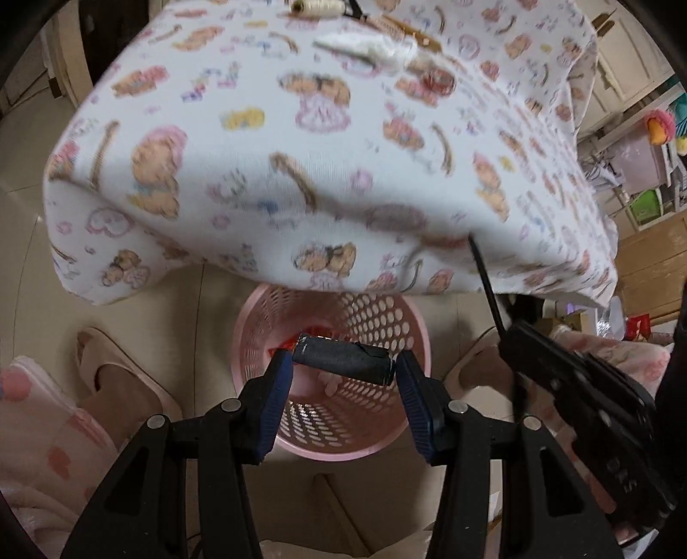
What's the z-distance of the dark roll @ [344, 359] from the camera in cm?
About 12.0 cm.
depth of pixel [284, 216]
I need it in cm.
About 11.1 cm.
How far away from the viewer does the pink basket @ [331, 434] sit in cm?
About 31.1 cm.
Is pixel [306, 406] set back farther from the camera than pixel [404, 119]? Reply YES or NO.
YES.
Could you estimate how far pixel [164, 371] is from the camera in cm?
About 38.8 cm.
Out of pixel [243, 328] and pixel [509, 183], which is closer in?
Pixel [509, 183].
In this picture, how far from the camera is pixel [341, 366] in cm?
About 12.0 cm.
